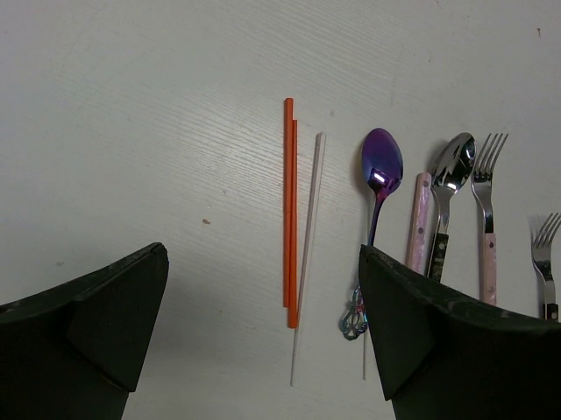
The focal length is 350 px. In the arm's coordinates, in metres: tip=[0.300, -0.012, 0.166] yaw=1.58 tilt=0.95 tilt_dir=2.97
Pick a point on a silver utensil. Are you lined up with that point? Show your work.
Silver utensil: pixel (482, 175)
Going straight down, the gripper lands at: (225, 240)
Offset right in the picture ≈ 0.260 m
Offset up in the picture ≈ 0.064 m
Picture right, in the arm's axes = (cos(yaw), sin(yaw)) = (cos(1.58), sin(1.58)) = (-0.009, 1.000)
Picture up, in the arm's axes = (-sin(yaw), cos(yaw)) = (-1.000, -0.009)
Move = offset right × picture right + offset up × picture up = 0.260 × (-0.009, 1.000) + 0.064 × (-1.000, -0.009) = (-0.066, 0.259) m
New position = tip + move = (0.300, -0.012) + (-0.066, 0.259) = (0.234, 0.247) m
Distance to move = √((-0.066)² + 0.259²) = 0.267 m
Lined up (within 0.02 m)? 0.267 ≥ 0.02, so no
